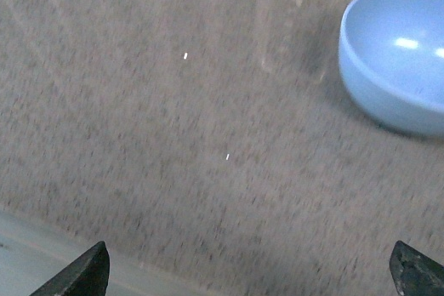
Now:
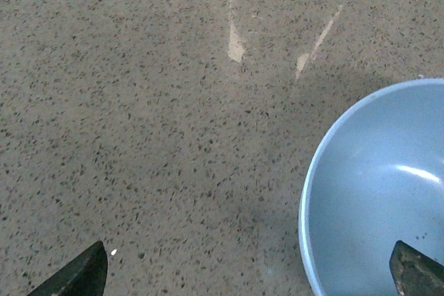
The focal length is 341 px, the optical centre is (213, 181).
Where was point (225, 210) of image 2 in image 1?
[287, 85]
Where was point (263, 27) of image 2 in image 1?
[302, 0]
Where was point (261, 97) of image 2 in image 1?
[304, 33]
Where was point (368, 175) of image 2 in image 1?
[378, 68]
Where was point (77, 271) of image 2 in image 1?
on the gripper
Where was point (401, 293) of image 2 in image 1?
on the gripper
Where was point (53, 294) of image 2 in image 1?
on the gripper
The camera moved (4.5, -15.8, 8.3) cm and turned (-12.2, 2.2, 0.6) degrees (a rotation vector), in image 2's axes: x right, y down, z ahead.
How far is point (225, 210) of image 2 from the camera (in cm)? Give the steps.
Match in image 1: (287, 85)
Lens distortion: small
Corrected for the turn = (287, 85) rotated by (12.2, -2.2, -0.6) degrees = (278, 1)
Shift in y = 1 − 210 = -209 px
Pixels from centre = 1 − 181 = -180 px
Depth = (focal length × move down − pixels from centre × move ahead) / shift = (341 × (-15.8) − (-180) × 8.3) / (-209) = (-5387.8 − (-1494)) / (-209) = -3893.8 / (-209) = 18.6 cm
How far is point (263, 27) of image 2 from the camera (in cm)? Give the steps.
Match in image 1: (302, 0)
Lens distortion: small
Corrected for the turn = (302, 0) rotated by (12.2, -2.2, -0.6) degrees = (298, -105)
Shift in y = -105 − 27 = -132 px
Pixels from centre = -105 − 181 = -286 px
Depth = (focal length × move down − pixels from centre × move ahead) / shift = (341 × (-15.8) − (-286) × 8.3) / (-132) = (-5387.8 − (-2373.8)) / (-132) = -3014 / (-132) = 22.8 cm
